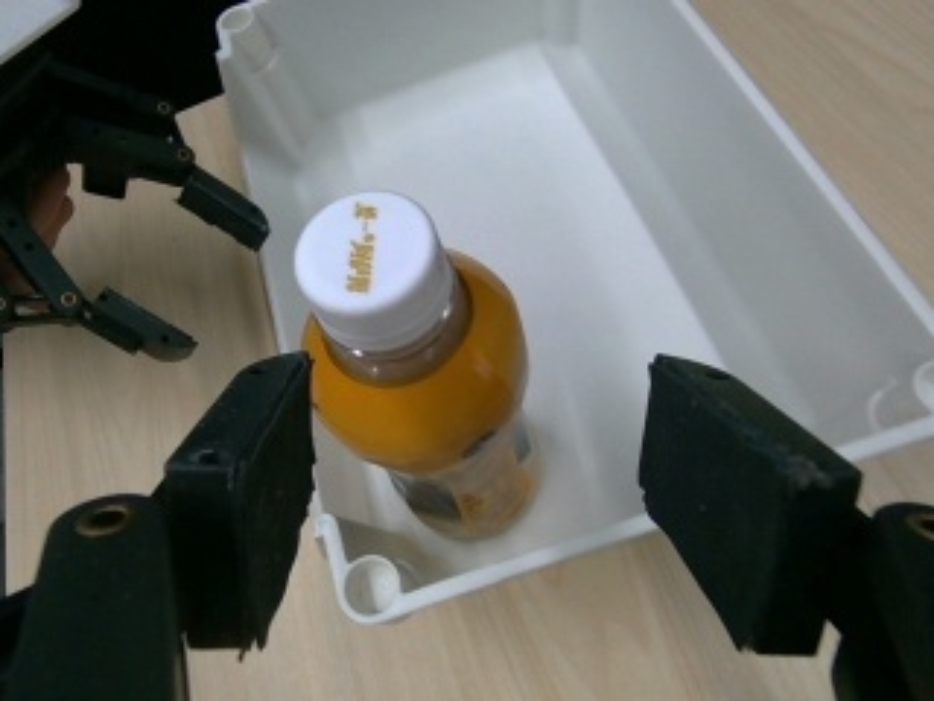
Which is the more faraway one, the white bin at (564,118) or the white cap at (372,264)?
white bin
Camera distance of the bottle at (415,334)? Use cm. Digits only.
13.0
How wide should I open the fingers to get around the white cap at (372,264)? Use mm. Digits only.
27
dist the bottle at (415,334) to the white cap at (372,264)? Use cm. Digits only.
1.7
